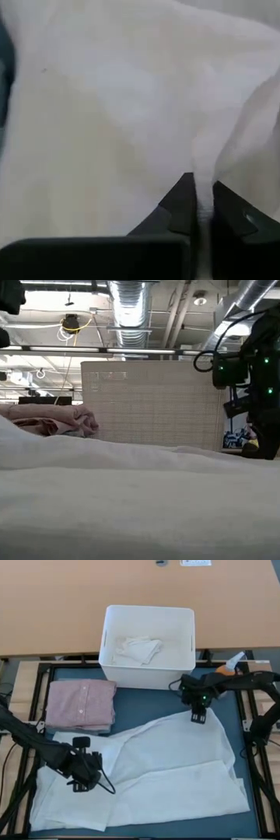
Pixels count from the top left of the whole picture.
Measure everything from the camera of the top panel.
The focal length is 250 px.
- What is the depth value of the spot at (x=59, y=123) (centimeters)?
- Roughly 17.2 centimeters from the viewpoint.
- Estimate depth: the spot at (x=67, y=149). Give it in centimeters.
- 17.1 centimeters from the camera.
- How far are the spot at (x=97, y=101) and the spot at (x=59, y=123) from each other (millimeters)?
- About 31 millimeters apart.
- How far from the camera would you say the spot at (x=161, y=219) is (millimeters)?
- The depth is 66 millimeters.
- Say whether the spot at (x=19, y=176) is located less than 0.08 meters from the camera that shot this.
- no
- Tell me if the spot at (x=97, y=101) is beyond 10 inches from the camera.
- no
